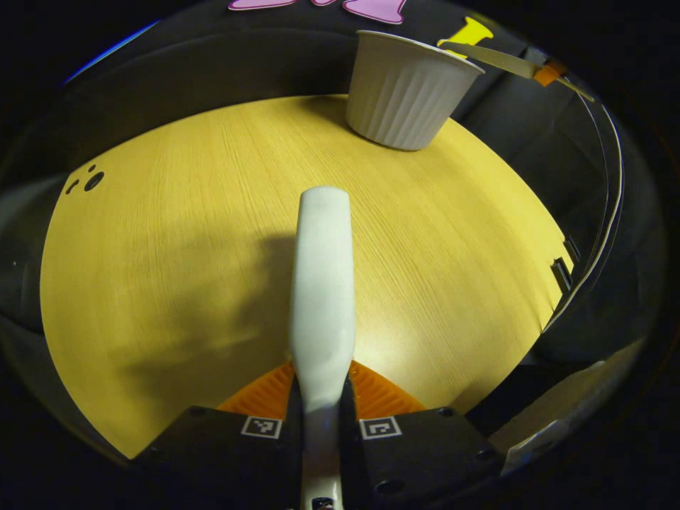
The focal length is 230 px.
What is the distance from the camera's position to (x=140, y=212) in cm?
17.2

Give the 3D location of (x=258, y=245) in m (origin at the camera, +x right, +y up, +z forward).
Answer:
(-0.067, 0.009, 0.178)

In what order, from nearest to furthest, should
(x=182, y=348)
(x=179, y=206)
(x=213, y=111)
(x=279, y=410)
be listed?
(x=279, y=410), (x=182, y=348), (x=179, y=206), (x=213, y=111)

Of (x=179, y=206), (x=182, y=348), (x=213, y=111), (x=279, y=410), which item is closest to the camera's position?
(x=279, y=410)

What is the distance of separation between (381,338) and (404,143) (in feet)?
0.854

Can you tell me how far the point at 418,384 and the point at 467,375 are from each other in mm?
55

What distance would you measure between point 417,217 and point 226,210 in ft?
0.616

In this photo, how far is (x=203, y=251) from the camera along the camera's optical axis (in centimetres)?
16.8

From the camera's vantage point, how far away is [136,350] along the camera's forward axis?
0.119m

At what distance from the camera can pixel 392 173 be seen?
9.61 inches

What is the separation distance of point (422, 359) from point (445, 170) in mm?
265

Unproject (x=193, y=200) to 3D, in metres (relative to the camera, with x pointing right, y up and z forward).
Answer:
(-0.145, 0.063, 0.187)

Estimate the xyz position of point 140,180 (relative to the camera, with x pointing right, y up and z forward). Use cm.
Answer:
(-24.7, 11.0, 18.7)

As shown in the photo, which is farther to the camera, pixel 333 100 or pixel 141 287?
pixel 333 100

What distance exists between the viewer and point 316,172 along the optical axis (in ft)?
0.738

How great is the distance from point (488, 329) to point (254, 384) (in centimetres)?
21.2

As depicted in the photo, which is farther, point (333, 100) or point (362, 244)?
point (333, 100)

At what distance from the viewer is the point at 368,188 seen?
0.742ft

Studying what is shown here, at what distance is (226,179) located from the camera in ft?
0.669

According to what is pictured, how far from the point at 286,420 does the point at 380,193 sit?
8.93 inches

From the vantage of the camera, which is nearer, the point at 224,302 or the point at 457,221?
the point at 224,302

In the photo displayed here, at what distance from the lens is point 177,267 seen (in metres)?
0.158

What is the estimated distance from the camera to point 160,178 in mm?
193
